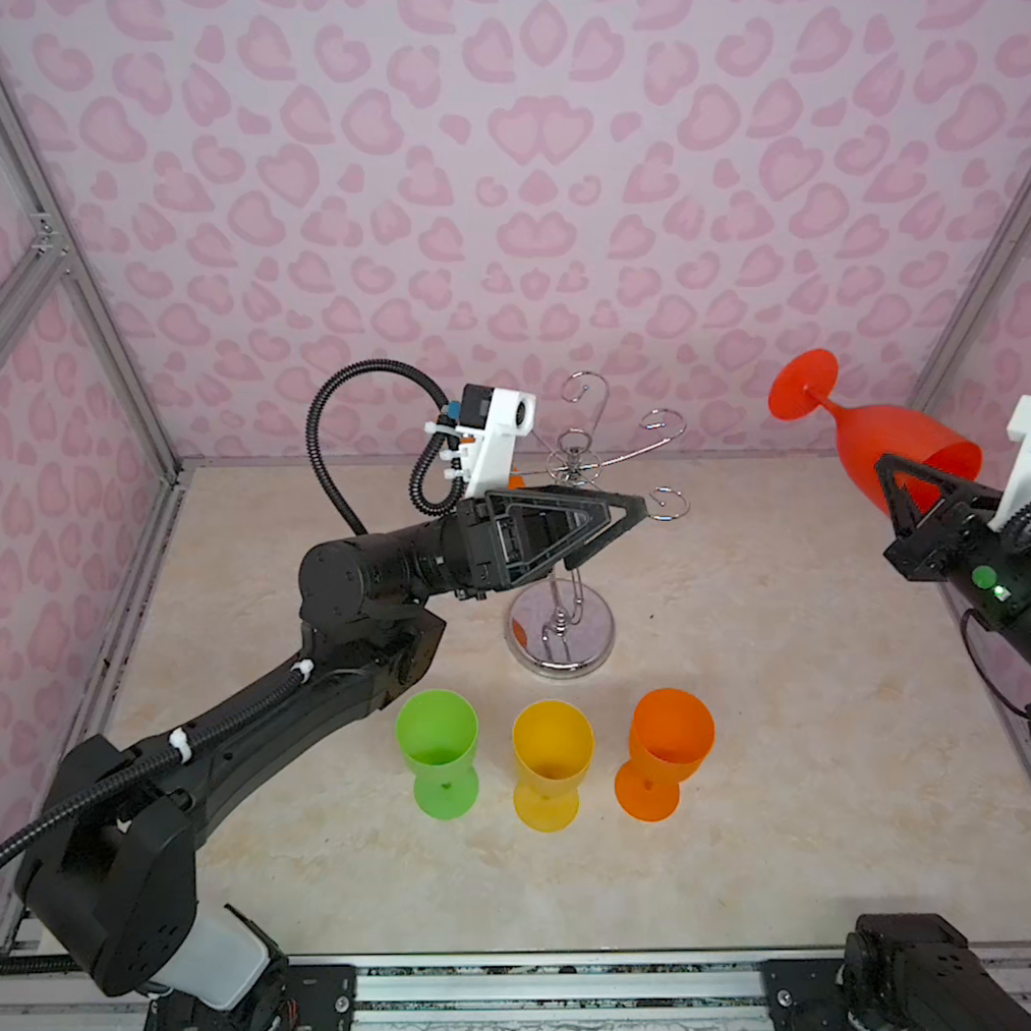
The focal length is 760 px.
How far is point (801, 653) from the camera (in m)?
1.008
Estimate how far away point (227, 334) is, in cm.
108.2
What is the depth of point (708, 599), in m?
1.063
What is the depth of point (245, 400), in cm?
117.6
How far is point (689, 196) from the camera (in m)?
0.943
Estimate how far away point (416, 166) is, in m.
0.915
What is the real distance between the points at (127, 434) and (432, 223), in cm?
57.2
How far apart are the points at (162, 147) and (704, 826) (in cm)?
100.2
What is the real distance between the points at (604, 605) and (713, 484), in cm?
33.1
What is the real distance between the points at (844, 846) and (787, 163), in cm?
79.6
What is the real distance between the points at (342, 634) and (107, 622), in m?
0.732
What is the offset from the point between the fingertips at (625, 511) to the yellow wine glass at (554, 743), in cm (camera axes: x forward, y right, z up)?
30.0, -2.4, -24.3
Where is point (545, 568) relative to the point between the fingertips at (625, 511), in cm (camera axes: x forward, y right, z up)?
-2.4, -5.6, -3.7
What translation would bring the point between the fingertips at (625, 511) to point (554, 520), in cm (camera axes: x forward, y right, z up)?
6.8, -4.2, -0.6
